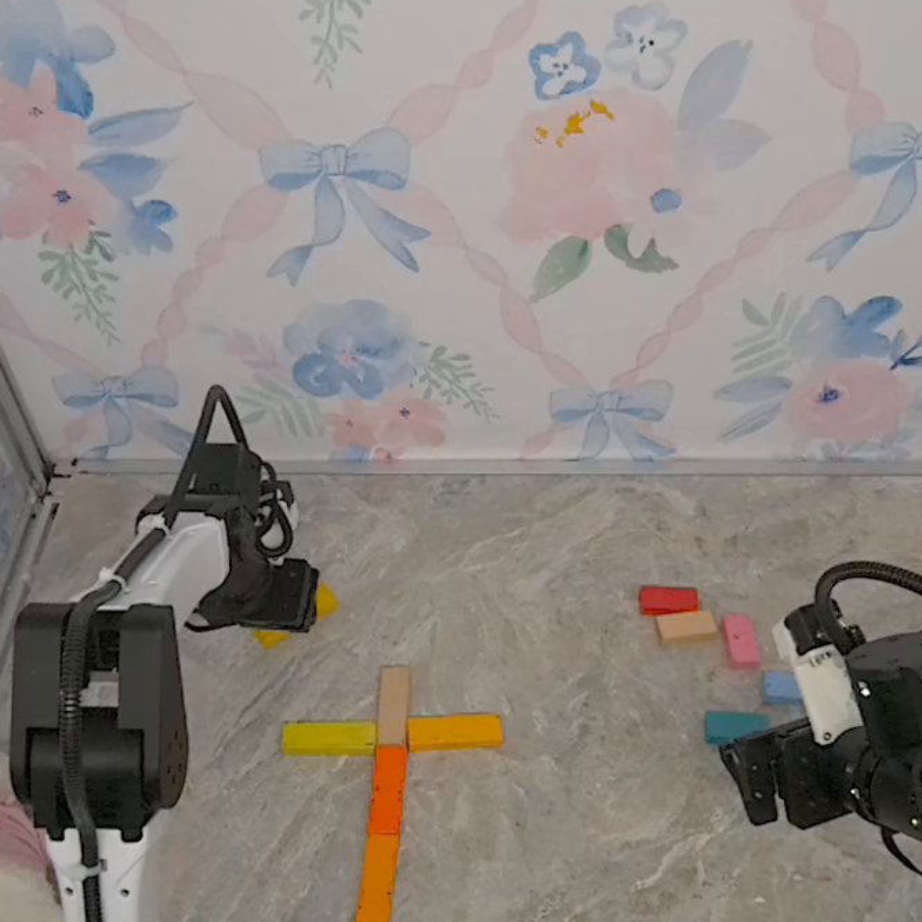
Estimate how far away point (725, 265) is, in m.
1.059
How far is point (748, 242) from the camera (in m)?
1.036
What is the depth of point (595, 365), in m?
1.155
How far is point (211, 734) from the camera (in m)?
1.001
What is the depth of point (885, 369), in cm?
115.4
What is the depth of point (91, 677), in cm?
65.3
